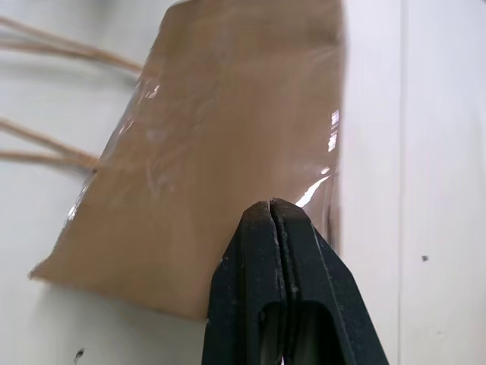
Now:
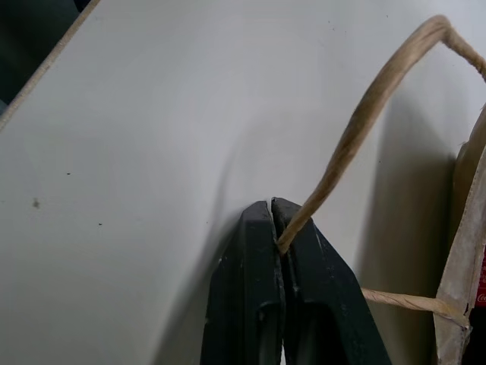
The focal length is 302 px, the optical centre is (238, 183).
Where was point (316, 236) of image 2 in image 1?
on the gripper
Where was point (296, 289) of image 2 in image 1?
on the gripper
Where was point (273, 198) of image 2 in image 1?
on the gripper
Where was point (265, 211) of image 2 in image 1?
on the gripper
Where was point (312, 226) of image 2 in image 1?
on the gripper
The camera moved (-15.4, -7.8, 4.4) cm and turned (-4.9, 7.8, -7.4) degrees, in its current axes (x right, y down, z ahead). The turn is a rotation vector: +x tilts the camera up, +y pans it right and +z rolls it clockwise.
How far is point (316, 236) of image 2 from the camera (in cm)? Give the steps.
In image 1: it moves with the camera, so can't triangulate
Depth: about 7.2 cm
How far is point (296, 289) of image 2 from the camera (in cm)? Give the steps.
In image 1: it moves with the camera, so can't triangulate
Depth: about 6.0 cm
